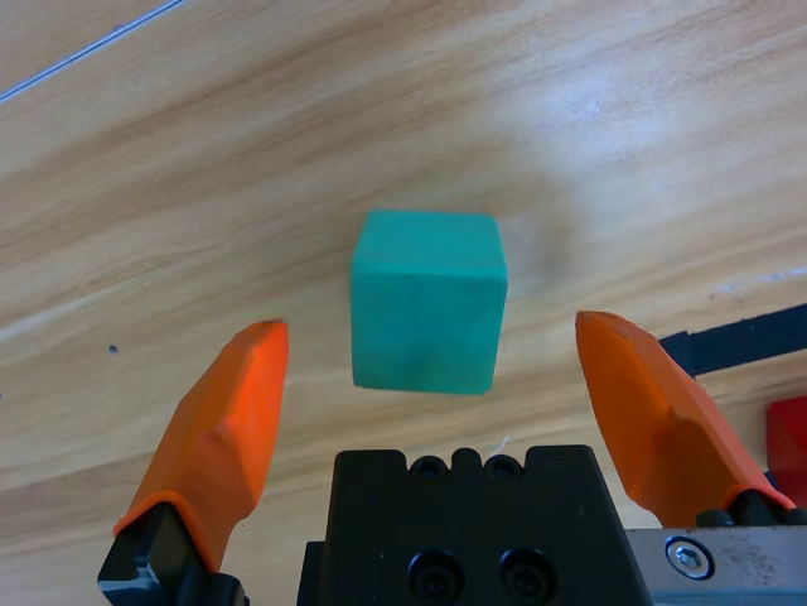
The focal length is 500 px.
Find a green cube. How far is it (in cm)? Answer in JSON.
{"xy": [428, 302], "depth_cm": 12.8}
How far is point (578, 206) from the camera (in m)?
0.154
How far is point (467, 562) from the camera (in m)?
0.061
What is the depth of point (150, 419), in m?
0.216
